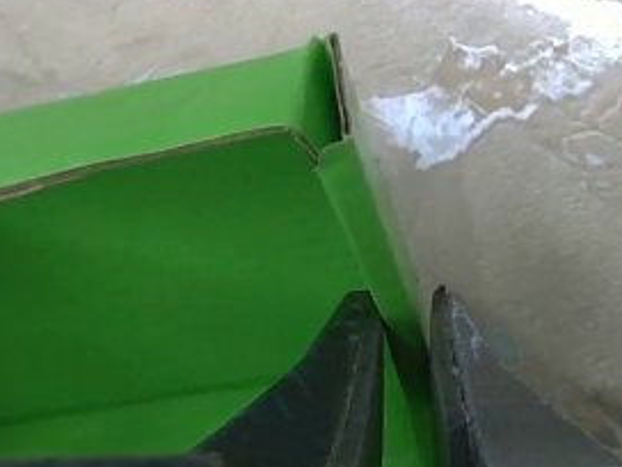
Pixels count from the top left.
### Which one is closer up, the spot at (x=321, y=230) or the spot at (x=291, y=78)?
The spot at (x=291, y=78).

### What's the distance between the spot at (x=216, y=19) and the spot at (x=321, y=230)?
82 mm.

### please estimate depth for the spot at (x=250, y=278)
157 mm.

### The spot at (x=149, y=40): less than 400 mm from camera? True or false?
True.

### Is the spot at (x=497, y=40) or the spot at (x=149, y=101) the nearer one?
The spot at (x=149, y=101).

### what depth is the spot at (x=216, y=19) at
209 mm.

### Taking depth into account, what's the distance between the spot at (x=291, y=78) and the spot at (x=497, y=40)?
74 mm.

